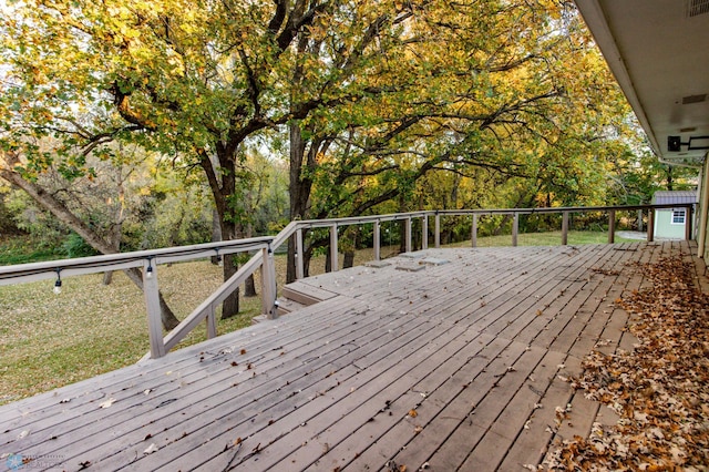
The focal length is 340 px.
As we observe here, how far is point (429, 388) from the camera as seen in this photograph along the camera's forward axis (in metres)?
2.22

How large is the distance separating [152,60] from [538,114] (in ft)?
25.3

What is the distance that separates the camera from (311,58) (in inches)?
237

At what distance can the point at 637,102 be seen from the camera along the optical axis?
13.0 ft

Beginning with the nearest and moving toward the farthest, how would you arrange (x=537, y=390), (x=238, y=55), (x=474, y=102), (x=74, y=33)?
(x=537, y=390) → (x=74, y=33) → (x=238, y=55) → (x=474, y=102)

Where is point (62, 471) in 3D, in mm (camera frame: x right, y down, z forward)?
(-1327, 1070, 1558)

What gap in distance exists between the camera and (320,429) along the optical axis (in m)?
1.84

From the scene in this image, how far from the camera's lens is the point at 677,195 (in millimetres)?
15133

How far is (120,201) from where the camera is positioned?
1183cm

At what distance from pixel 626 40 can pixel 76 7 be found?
20.8 ft

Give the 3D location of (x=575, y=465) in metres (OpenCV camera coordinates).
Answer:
(1.00, 1.04, 1.54)

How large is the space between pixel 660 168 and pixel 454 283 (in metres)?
20.7

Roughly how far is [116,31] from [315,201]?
583cm

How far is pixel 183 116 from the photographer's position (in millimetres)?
6000

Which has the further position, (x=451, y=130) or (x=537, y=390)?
(x=451, y=130)

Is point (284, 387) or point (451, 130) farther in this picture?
point (451, 130)

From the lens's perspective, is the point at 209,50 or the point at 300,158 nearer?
the point at 209,50

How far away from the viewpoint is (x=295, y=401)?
2105 millimetres

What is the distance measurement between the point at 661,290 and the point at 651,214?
17.3 feet

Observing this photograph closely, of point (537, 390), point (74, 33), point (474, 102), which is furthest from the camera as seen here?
point (474, 102)

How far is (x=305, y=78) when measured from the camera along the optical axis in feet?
21.4

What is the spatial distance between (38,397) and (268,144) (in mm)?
9110

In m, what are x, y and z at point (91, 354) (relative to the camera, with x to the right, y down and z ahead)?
(-6.36, 2.85, 8.28)
